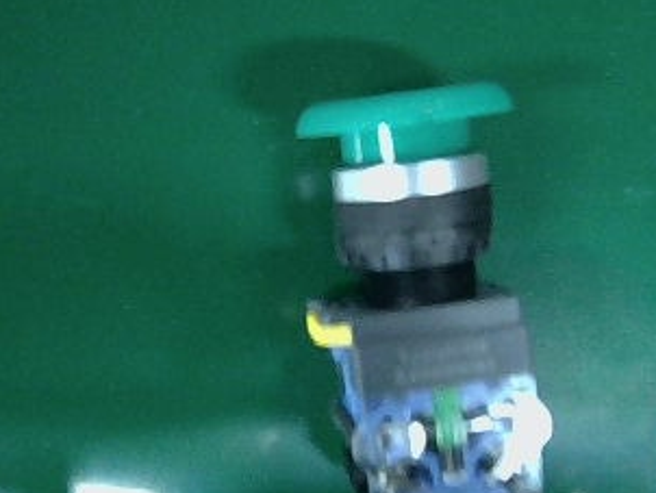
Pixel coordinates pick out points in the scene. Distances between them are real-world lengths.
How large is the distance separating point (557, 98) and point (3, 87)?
10.6 centimetres

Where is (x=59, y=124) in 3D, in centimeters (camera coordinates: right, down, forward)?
(-5.0, -2.2, 18.9)

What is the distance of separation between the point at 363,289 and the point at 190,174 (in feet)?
0.130

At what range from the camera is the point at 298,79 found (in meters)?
0.195

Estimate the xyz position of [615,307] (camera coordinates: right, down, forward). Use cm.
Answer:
(6.0, 1.3, 20.7)

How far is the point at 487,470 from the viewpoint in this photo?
0.591ft

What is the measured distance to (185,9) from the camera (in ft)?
0.627

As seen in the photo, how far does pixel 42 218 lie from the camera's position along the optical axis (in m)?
0.189

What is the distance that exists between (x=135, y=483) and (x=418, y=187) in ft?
0.262

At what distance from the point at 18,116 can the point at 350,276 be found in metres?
0.069

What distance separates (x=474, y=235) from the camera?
18.2 centimetres

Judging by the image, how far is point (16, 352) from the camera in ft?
0.622

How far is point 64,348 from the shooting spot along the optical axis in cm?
19.1

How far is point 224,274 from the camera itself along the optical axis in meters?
0.195

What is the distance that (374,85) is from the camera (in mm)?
197

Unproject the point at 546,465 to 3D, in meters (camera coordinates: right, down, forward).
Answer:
(0.046, 0.046, 0.207)

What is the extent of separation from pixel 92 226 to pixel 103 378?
0.029 m

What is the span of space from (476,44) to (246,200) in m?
0.054
